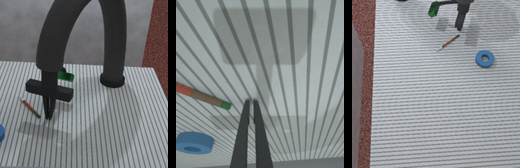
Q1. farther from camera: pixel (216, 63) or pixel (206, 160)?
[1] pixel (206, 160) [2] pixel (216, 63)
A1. [1] pixel (206, 160)

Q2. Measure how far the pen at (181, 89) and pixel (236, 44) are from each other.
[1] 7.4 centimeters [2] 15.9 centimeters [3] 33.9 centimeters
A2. [1] 7.4 centimeters

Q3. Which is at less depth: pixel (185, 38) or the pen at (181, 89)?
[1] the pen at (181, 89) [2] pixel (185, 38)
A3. [2] pixel (185, 38)

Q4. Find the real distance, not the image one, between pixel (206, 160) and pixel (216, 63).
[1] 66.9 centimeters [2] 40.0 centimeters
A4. [2] 40.0 centimeters

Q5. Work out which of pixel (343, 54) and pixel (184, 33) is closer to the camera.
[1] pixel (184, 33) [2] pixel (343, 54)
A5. [1] pixel (184, 33)

